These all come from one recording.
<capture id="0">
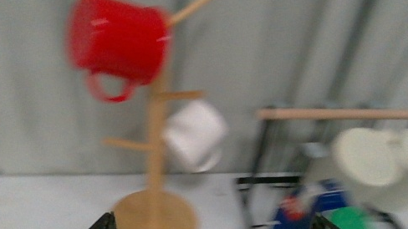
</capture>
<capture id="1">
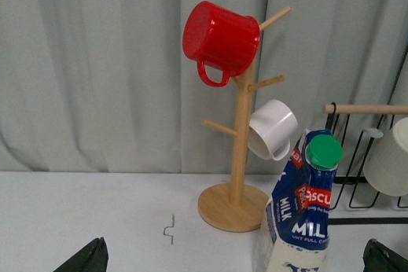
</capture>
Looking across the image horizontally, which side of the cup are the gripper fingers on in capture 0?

right

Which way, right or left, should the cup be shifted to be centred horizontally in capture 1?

left

